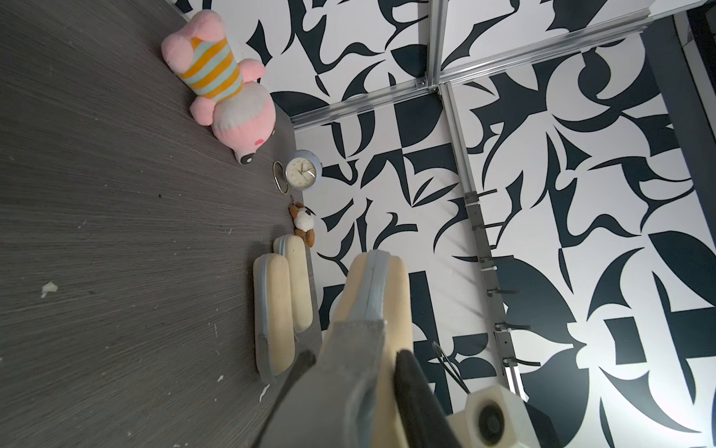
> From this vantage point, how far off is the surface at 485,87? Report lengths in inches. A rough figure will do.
Around 30 in.
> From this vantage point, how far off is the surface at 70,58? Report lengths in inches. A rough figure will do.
Around 10 in.
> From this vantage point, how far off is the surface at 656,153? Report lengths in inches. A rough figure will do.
Around 26 in.
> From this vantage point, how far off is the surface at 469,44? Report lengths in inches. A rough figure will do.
Around 27 in.
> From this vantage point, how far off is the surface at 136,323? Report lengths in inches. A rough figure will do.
Around 11 in.
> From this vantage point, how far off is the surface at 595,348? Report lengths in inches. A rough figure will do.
Around 27 in.
